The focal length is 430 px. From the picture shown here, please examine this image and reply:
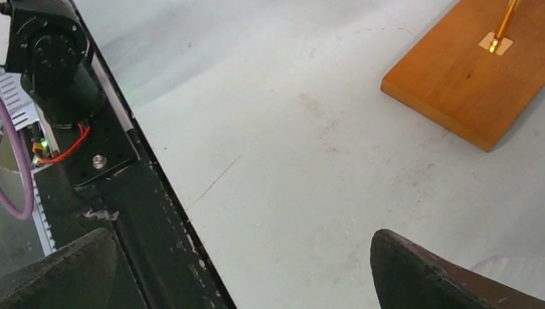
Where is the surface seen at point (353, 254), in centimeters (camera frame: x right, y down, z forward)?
(6.8, 8.5, 37.0)

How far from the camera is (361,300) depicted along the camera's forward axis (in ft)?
1.145

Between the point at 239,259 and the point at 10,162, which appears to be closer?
the point at 239,259

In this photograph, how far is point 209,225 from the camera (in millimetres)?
394

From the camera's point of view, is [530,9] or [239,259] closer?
[239,259]

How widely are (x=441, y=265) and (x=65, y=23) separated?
36.6cm

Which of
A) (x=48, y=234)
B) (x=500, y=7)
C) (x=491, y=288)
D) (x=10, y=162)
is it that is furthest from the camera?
(x=500, y=7)

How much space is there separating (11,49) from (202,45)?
218mm

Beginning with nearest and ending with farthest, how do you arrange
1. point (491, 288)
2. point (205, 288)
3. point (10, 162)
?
point (491, 288) < point (205, 288) < point (10, 162)

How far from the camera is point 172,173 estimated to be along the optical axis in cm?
42.7

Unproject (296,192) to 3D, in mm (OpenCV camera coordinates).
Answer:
(21, 36, 405)

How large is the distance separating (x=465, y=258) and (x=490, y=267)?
0.064 feet

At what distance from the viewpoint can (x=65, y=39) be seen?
36.7cm

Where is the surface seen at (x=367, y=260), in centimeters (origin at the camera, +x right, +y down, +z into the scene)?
(8.0, 9.0, 36.6)

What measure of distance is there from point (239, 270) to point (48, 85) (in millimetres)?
240

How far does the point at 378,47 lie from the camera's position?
49.2cm

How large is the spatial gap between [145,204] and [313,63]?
235 millimetres

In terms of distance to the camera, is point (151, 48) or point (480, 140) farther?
point (151, 48)

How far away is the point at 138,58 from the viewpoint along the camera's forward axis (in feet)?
1.691

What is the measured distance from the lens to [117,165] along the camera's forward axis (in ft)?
1.395

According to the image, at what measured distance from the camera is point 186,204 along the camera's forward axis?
0.407 meters

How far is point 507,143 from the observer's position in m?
0.416

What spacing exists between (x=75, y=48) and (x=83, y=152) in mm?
110
